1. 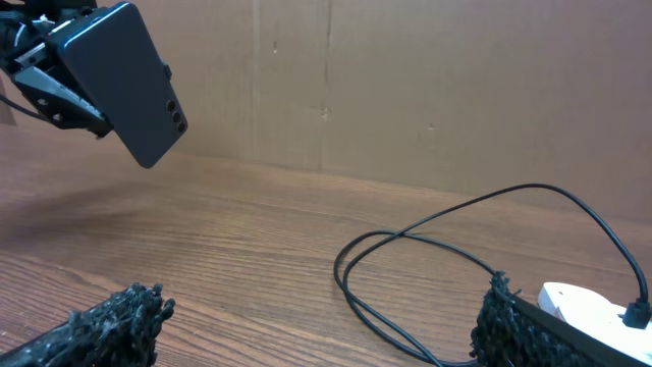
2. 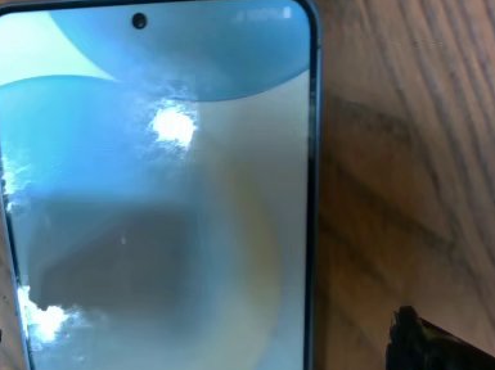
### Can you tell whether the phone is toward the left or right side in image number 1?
left

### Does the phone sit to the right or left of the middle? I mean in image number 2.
left

